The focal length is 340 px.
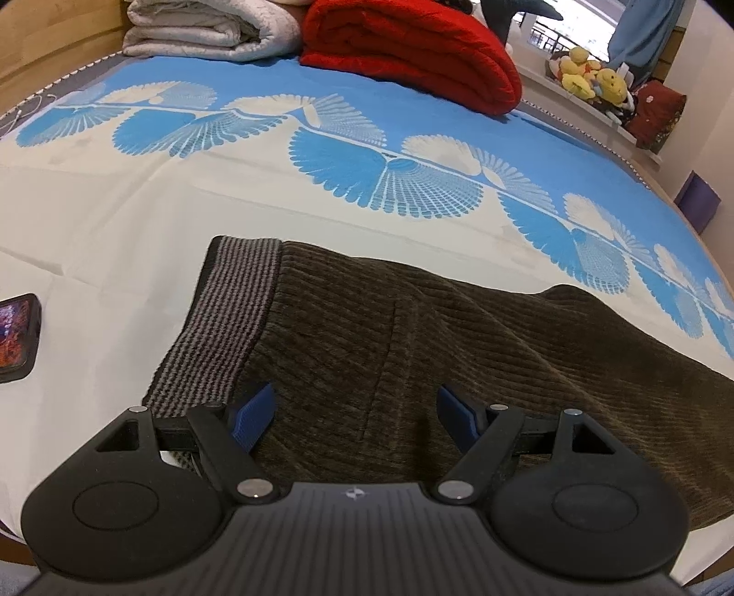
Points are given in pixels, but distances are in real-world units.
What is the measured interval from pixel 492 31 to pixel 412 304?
3.302 ft

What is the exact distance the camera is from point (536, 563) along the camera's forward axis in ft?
0.12

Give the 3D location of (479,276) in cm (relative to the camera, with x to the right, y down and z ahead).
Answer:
(11.8, -2.9, 32.1)

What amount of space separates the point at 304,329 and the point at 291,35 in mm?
818

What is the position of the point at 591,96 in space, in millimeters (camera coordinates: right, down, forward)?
(983, -884, 987)

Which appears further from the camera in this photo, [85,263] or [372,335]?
[85,263]

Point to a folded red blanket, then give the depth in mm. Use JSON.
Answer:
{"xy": [413, 51], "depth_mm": 632}

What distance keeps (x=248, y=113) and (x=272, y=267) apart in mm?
389

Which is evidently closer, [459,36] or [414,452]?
[414,452]

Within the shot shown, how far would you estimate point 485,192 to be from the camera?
1.454 feet

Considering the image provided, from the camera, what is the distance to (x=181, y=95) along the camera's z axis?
0.46 meters

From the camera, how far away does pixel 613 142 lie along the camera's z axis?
1.08 meters

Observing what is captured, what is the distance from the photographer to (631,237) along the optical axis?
534mm

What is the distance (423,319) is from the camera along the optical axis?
0.694 feet

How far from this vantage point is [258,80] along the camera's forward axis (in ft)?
1.82

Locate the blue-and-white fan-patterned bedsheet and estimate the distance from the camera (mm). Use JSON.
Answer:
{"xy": [184, 206], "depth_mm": 286}

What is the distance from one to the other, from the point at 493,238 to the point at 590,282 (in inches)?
6.20

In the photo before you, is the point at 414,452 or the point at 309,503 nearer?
the point at 309,503

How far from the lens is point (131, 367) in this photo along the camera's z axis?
18.6 centimetres
